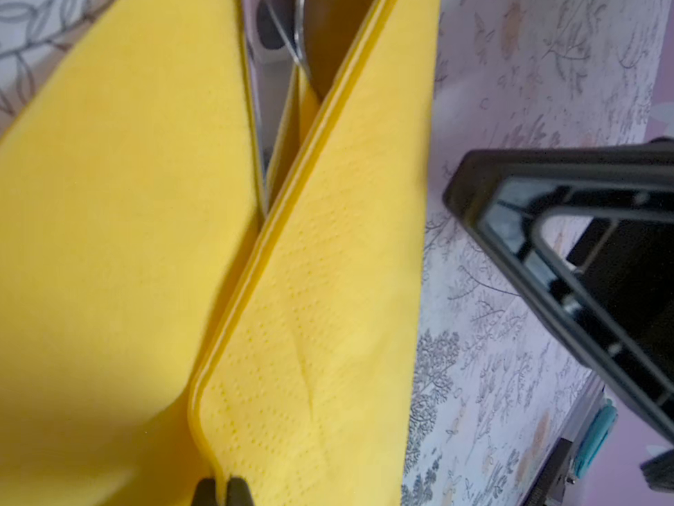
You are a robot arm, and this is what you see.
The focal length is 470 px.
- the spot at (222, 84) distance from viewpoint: 8.3 cm
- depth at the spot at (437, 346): 21.1 cm
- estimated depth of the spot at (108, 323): 7.3 cm
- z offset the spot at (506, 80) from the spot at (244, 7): 13.0 cm
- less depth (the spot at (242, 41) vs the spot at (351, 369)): the spot at (242, 41)
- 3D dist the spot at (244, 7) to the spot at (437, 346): 16.1 cm
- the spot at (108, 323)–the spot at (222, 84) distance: 4.5 cm
